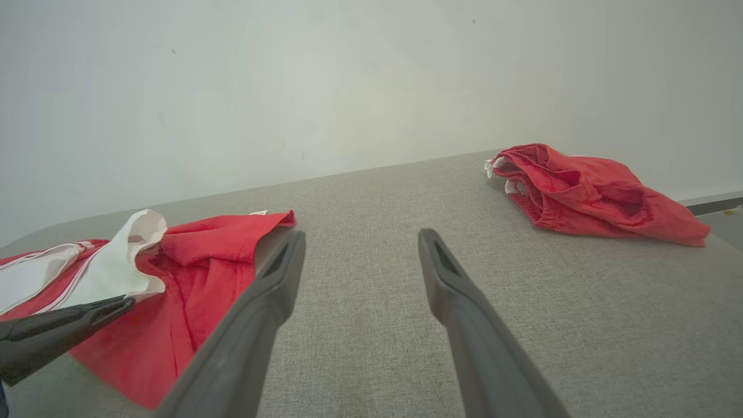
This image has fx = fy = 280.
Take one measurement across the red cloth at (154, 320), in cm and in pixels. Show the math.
Real span ≈ 18.9 cm
Opposite edges: (108, 382), (235, 215)
Apparent span = √((235 - 108)² + (382 - 215)²) = 210 px
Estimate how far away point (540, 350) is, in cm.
18.5
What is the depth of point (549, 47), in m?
0.539
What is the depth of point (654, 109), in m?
0.600
